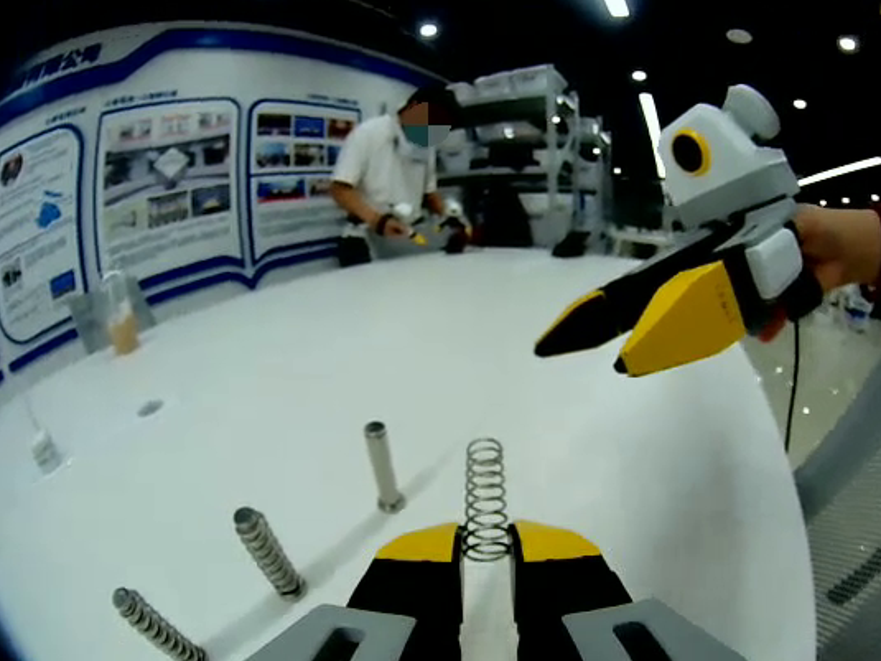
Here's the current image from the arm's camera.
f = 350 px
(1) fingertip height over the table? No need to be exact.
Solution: 2 inches.
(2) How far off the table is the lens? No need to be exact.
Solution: 6 inches.
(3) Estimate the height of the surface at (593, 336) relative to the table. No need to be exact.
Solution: 4 inches.
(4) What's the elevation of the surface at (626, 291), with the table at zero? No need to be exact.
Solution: 5 inches.
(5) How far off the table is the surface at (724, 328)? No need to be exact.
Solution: 5 inches.
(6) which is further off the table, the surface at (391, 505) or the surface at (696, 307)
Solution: The surface at (696, 307).
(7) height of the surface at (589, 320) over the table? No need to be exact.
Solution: 4 inches.
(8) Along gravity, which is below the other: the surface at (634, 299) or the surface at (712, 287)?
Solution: The surface at (634, 299).
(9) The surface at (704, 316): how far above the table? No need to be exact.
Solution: 5 inches.
